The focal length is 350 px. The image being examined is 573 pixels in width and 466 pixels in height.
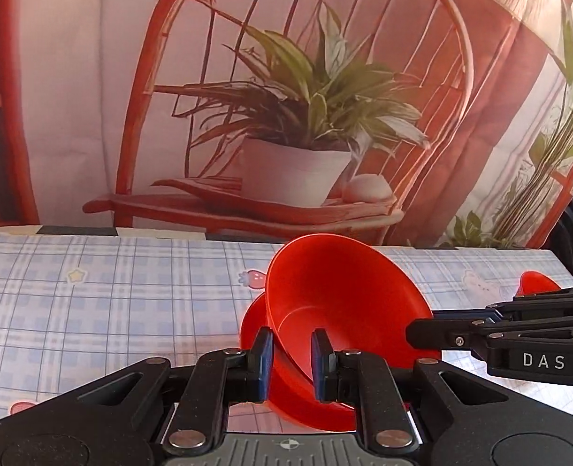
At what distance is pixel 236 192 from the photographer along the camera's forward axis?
0.43m

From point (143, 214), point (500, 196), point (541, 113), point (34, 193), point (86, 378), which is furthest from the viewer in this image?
point (500, 196)

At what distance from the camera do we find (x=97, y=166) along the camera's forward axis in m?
0.35

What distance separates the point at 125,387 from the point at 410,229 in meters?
0.58

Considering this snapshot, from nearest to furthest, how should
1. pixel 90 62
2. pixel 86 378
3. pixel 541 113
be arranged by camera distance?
pixel 86 378, pixel 90 62, pixel 541 113

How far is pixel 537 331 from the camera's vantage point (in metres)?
0.13

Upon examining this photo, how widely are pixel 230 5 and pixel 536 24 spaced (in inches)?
16.25

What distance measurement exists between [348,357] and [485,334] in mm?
98

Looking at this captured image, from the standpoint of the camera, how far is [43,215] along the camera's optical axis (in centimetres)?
35.4

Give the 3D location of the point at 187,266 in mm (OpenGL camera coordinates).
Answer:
(-90, -30, -310)

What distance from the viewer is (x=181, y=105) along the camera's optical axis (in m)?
0.33

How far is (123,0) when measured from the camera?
24.2cm

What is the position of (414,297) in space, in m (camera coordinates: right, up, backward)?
(0.081, -0.040, -0.210)

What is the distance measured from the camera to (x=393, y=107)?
401 mm

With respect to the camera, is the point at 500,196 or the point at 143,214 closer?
the point at 143,214

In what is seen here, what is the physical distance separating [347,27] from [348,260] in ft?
0.83

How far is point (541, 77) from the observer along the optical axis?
400 mm

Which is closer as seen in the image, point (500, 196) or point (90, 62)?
point (90, 62)

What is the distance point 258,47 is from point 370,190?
26.5 cm

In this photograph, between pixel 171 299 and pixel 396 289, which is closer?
pixel 396 289

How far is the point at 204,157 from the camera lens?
386 mm

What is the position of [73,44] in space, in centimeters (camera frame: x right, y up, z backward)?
(-20.2, 18.2, -25.3)

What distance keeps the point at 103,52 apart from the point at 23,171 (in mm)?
165
